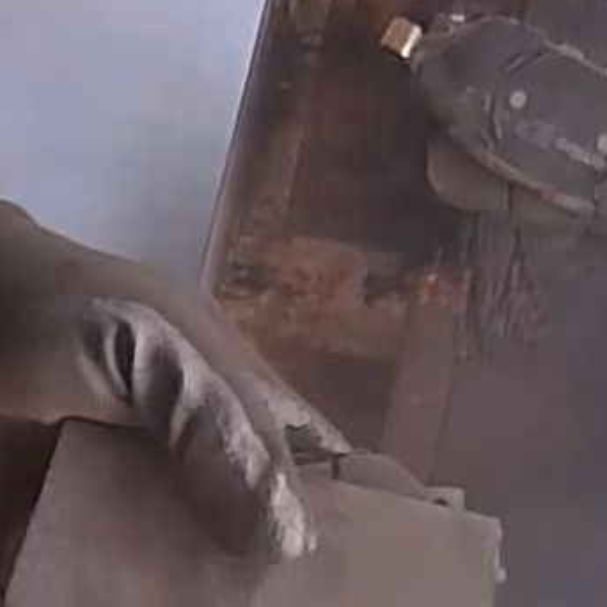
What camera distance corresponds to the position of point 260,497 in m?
0.269

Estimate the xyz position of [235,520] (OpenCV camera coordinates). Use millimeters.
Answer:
(-16, 52, 269)

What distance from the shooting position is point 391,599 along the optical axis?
0.933ft

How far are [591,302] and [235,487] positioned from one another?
20.5 centimetres

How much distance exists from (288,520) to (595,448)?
0.631 ft

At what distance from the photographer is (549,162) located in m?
0.406

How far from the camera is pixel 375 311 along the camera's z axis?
0.484m

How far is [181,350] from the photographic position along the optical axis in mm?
274

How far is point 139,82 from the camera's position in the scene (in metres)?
1.513

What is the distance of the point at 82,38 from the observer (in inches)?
59.16

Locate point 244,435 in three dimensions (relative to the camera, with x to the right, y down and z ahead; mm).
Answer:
(-14, 32, 274)

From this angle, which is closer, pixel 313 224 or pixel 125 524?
pixel 125 524

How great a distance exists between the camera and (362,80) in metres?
0.491

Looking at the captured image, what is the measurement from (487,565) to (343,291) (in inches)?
8.31

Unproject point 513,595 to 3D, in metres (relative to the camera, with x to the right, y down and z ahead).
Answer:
(0.083, 0.114, 0.432)

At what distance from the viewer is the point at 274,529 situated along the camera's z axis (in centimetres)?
26.8

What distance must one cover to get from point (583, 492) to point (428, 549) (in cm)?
15.7

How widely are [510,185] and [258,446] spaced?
18.4 cm

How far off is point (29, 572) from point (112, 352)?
0.057 metres
